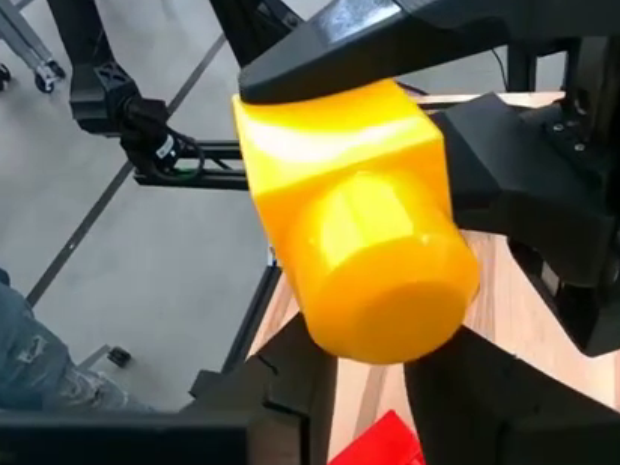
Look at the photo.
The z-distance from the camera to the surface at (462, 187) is 11 cm.
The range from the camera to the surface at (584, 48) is 12 cm.
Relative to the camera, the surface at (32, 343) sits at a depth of 76 cm.
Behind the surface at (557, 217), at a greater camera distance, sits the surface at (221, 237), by 172 cm.
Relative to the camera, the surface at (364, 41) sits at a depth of 9 cm.
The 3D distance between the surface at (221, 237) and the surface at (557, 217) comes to 177 cm.
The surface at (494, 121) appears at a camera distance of 13 cm.
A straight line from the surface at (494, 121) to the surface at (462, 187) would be 3 cm long.
